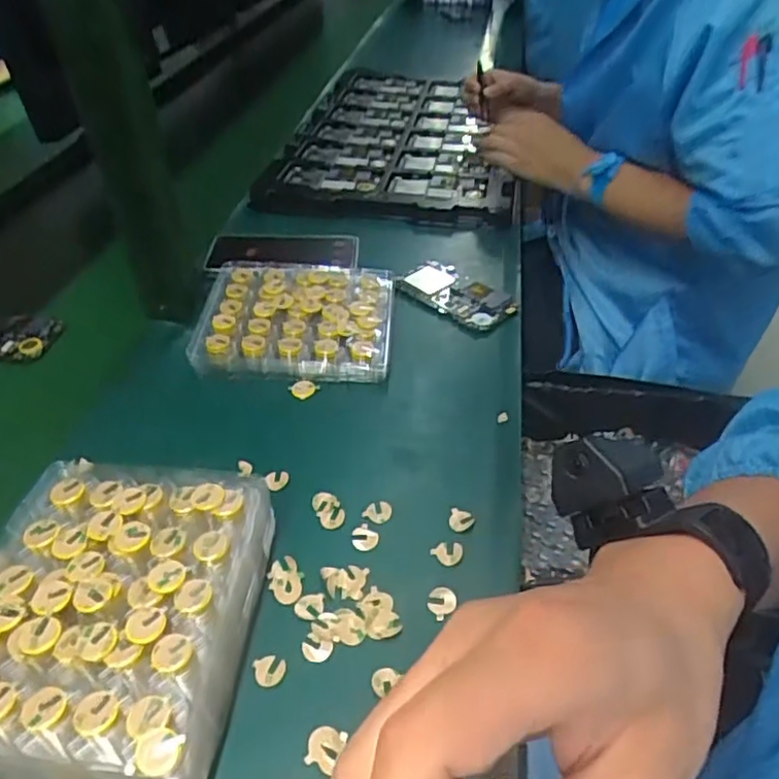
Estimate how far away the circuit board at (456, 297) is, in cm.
65.6
